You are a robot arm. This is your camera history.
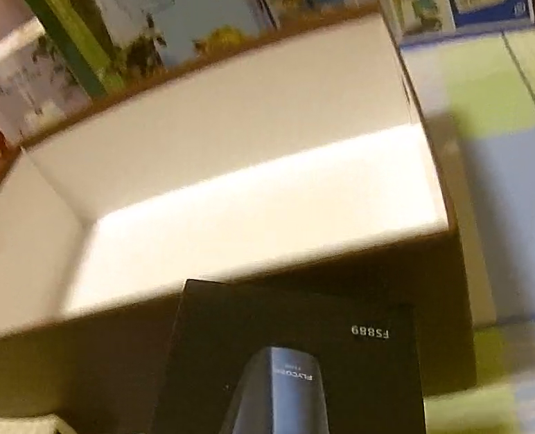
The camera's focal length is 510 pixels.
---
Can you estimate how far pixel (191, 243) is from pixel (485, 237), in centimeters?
22.7 cm
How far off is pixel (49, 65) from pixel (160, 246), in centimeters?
26.4 cm
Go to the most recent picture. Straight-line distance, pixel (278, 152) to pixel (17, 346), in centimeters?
27.9 cm
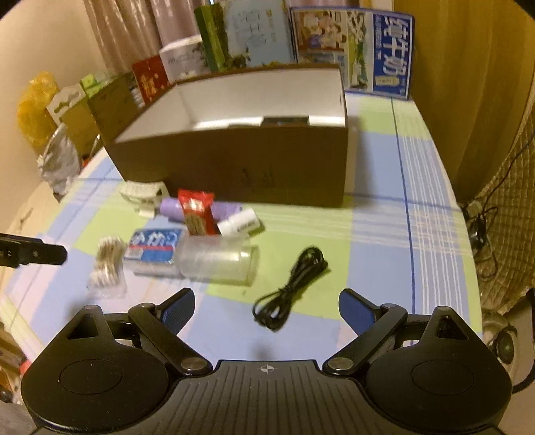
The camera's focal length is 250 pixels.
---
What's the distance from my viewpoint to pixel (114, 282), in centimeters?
28.4 cm
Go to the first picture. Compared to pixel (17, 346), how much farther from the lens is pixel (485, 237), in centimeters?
7.1 cm
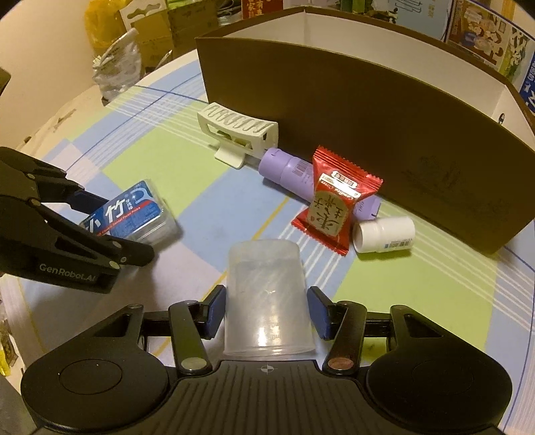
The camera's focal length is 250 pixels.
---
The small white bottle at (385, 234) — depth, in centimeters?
16.8 cm
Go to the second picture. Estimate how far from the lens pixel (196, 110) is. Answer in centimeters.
49.1 cm
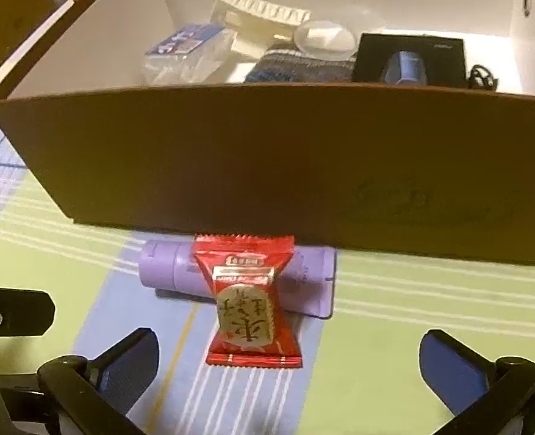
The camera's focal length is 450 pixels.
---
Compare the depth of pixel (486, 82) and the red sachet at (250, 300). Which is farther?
Pixel (486, 82)
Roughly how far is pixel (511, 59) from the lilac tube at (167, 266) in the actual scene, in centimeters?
32.7 cm
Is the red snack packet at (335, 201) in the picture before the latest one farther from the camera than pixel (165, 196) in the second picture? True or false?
False
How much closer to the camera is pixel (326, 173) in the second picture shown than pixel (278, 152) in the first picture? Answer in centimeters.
18.1 cm
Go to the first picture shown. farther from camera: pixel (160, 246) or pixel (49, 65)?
Pixel (49, 65)
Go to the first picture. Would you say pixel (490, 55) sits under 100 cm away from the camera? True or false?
True
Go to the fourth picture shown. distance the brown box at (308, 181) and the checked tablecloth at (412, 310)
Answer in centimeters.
9.0 cm
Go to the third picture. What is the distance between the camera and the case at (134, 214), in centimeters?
17.7 cm
